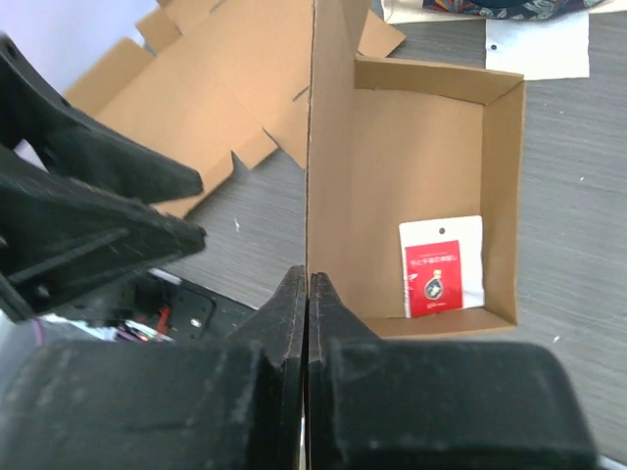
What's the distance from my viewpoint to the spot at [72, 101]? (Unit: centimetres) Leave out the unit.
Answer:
63.6
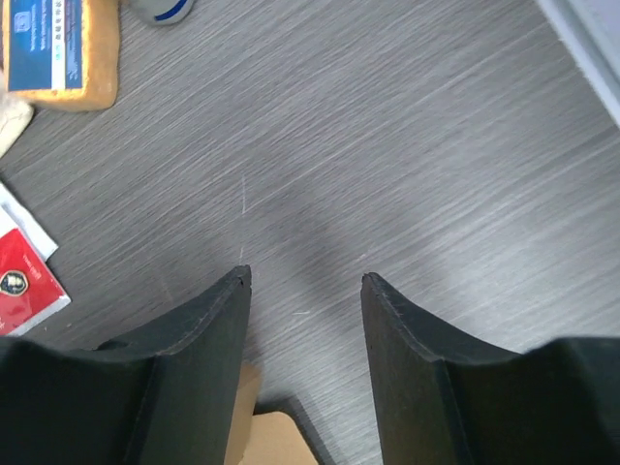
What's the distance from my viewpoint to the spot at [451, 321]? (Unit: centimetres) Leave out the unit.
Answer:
25.4
